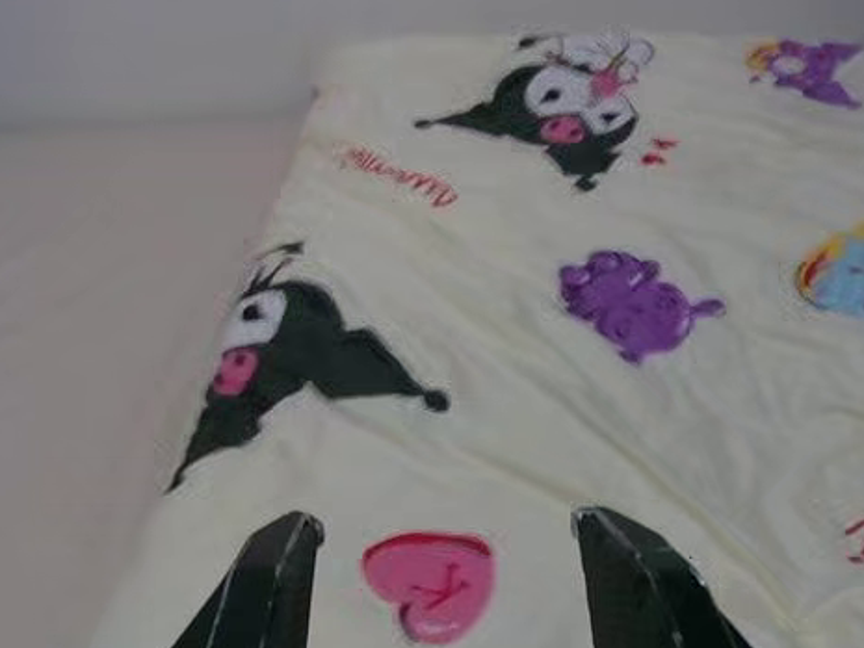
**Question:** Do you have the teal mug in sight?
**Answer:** no

**Question:** Where in the image can you see a pink heart?
**Answer:** <428, 583>

